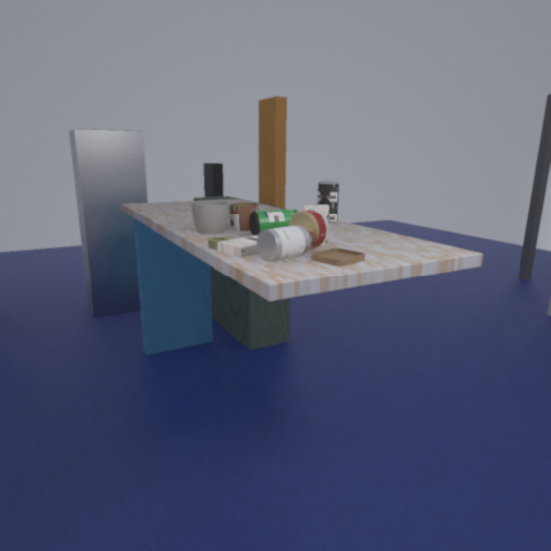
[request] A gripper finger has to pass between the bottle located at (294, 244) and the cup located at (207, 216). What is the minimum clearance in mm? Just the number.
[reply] 264
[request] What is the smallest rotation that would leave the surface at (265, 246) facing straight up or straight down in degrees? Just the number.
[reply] 90
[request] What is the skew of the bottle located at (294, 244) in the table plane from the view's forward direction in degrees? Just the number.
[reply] 48
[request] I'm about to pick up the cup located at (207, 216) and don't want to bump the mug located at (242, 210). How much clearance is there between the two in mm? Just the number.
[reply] 11
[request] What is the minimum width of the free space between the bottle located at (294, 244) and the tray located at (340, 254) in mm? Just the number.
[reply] 12
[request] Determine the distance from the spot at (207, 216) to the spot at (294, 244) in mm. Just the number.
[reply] 340
